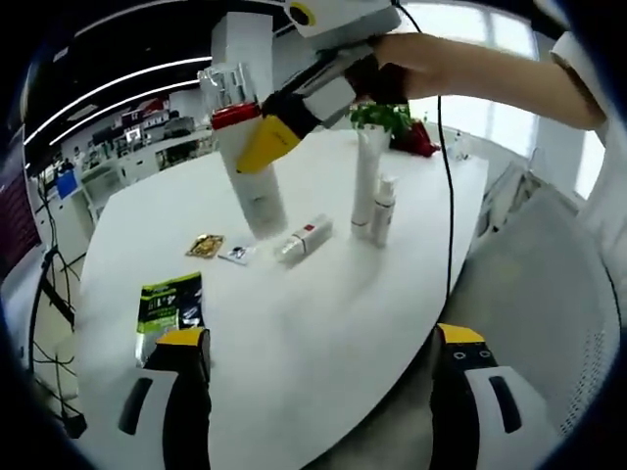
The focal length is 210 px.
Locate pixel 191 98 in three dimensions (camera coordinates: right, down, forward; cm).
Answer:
(-343.2, -370.3, 394.1)

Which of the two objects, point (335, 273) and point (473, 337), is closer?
point (473, 337)

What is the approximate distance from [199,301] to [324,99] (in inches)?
11.05

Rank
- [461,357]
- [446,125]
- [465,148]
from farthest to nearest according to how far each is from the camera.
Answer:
1. [446,125]
2. [465,148]
3. [461,357]

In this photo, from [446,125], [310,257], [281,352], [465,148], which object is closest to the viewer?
[281,352]

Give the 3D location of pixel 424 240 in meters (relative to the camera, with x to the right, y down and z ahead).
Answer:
(0.208, 0.011, 0.367)

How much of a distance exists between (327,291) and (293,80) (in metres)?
0.25

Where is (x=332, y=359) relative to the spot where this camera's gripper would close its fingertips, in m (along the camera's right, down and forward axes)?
(0.018, 0.084, 0.070)

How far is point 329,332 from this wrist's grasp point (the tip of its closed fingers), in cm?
11.8

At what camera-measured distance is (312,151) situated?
90.9 centimetres

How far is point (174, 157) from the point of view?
256.3 centimetres

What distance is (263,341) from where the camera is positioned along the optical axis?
0.21m

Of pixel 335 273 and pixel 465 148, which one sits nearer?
pixel 335 273

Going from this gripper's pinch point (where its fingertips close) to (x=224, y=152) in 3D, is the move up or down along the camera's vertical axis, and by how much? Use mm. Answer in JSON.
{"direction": "up", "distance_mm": 113}

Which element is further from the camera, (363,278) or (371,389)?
(363,278)

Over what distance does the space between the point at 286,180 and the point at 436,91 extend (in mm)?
509

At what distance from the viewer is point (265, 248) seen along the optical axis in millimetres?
345

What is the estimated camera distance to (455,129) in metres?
1.71

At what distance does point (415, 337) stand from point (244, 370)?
0.660 feet

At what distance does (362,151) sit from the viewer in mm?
271

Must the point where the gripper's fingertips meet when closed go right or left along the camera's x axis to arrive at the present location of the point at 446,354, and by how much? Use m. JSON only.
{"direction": "right", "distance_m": 0.062}

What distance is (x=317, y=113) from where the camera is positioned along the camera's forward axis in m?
0.12

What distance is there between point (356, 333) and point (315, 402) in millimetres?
95

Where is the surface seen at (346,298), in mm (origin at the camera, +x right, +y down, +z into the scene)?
(37, 84, 264)

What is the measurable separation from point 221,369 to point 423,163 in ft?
3.38

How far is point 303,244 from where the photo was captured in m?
0.33

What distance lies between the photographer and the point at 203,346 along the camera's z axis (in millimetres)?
82
